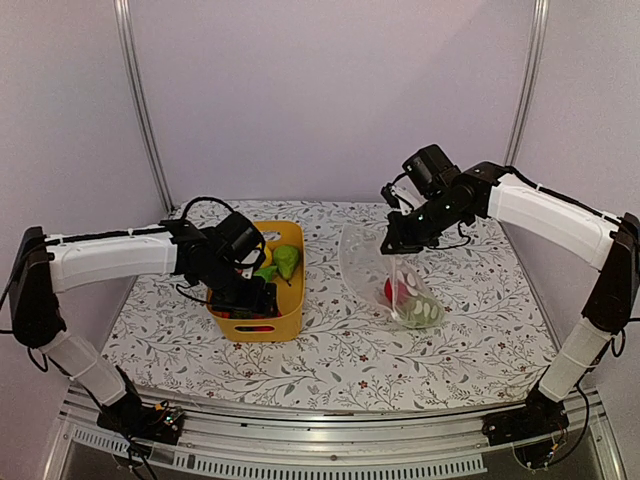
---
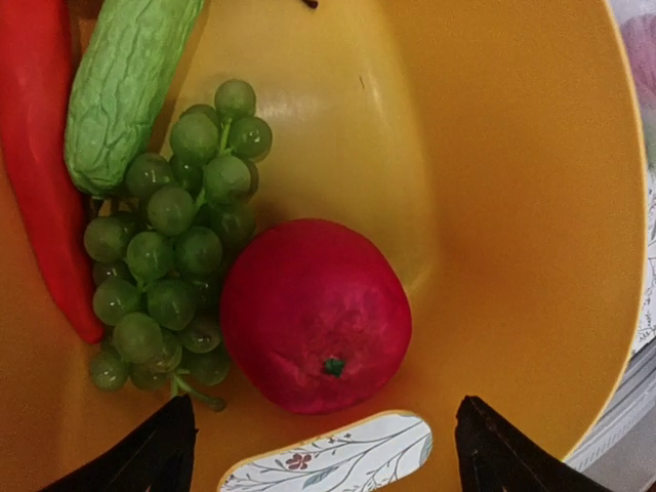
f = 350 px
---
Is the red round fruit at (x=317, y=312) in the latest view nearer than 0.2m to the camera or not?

yep

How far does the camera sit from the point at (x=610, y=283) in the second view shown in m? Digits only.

0.083

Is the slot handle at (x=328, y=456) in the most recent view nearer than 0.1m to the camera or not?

nope

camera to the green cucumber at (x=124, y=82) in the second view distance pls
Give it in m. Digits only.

0.103

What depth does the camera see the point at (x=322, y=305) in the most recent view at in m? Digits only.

0.103

